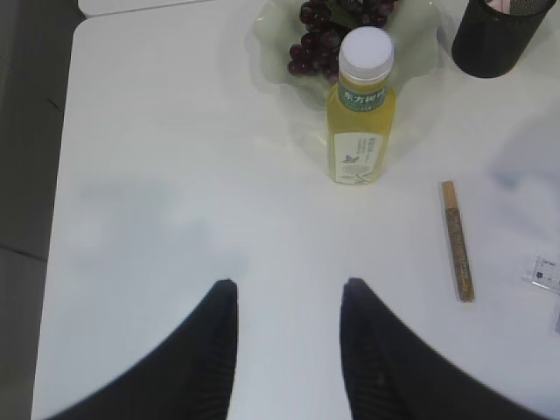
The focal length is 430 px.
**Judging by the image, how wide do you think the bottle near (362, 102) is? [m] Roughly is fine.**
About 0.06 m, judging by the image.

